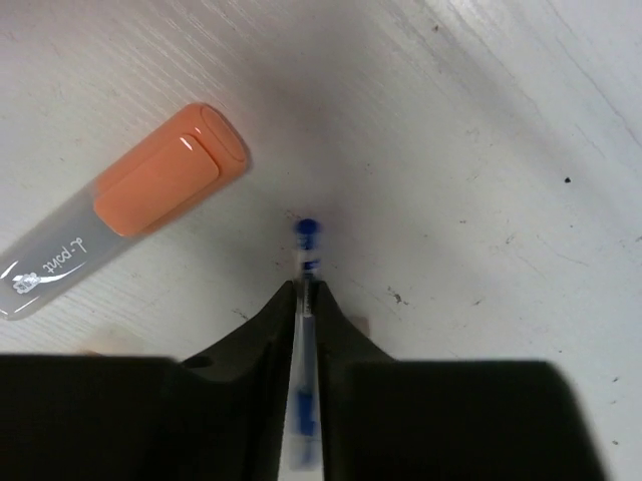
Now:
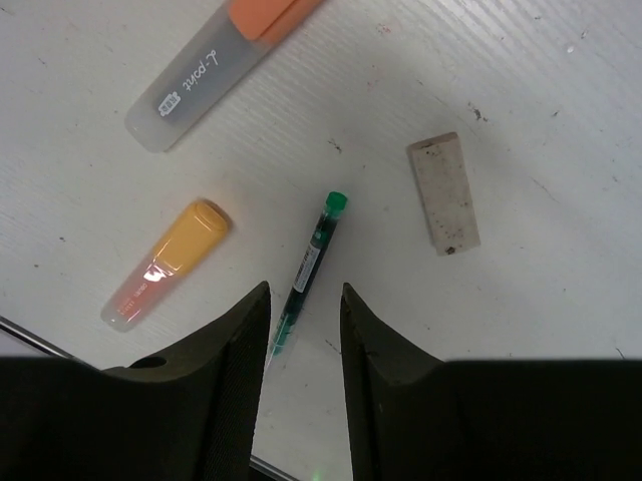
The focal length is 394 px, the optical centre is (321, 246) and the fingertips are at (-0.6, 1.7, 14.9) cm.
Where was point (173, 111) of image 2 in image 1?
[32, 290]
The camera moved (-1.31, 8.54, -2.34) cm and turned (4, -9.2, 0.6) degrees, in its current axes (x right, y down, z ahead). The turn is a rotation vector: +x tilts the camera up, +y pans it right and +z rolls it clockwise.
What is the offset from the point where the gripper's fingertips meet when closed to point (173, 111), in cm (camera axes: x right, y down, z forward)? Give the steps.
In image 1: (32, 290)
Lens distortion: small
Without the rotation = (32, 290) rotated by (-4, 9.2, -0.6) degrees = (118, 315)
Disparity in y = 315 − 111 = 204 px
Pixels from centre = 315 − 246 = 69 px
Depth = (focal length × move down − pixels from centre × move ahead) ÷ disparity = (394 × 8.54 − 69 × (-2.34)) ÷ 204 = (3364.76 − (-161.46)) ÷ 204 = 3526.22 ÷ 204 = 17.3 cm
Right of the camera = (x − centre x) × depth ÷ focal length = (173 − 321) × 17.3 ÷ 394 = -6.5 cm
Down from the camera = (y − centre y) × depth ÷ focal length = (111 − 246) × 17.3 ÷ 394 = -5.9 cm
Offset = (right, down, depth) − fingertips = (-6.5, -5.9, 17.3) − (-0.6, 1.7, 14.9) = (-5.9, -7.6, 2.4) cm
Between the fingers? no
